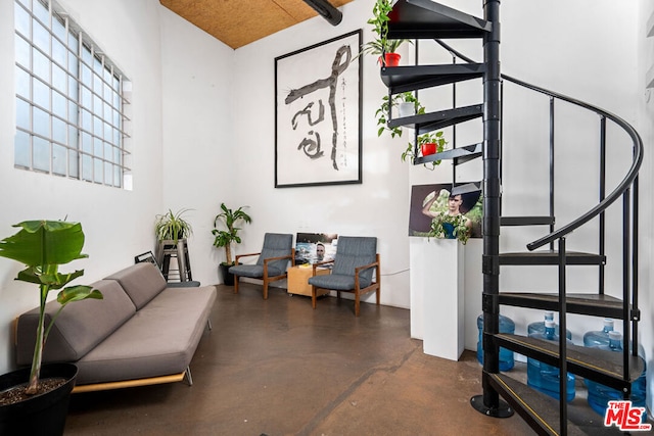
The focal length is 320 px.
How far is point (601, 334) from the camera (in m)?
2.31
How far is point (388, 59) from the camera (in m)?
2.52
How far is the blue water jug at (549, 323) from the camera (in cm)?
249.4
